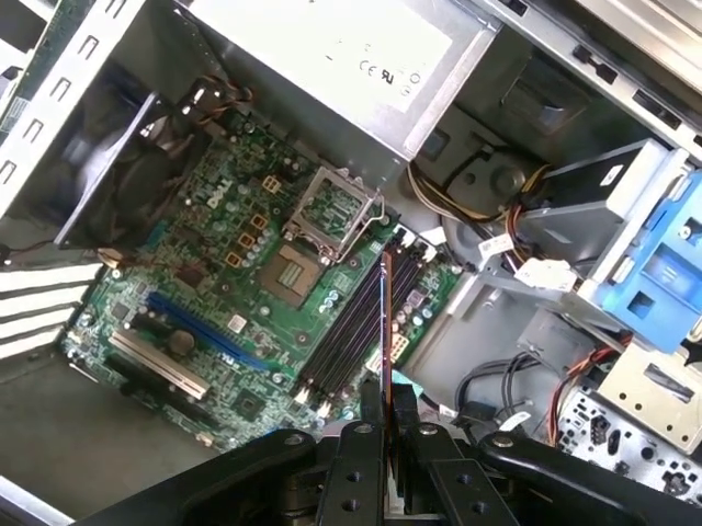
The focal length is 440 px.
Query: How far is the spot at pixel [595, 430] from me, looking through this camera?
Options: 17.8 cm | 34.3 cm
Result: 34.3 cm
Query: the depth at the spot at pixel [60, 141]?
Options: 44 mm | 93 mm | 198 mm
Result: 198 mm
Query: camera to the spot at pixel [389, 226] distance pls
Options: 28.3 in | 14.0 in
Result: 14.0 in
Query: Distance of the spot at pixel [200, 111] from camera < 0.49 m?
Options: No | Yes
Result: Yes
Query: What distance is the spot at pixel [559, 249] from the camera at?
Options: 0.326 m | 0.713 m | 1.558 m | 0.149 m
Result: 0.326 m
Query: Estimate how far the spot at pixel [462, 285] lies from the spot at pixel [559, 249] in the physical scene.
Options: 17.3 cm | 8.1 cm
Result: 8.1 cm
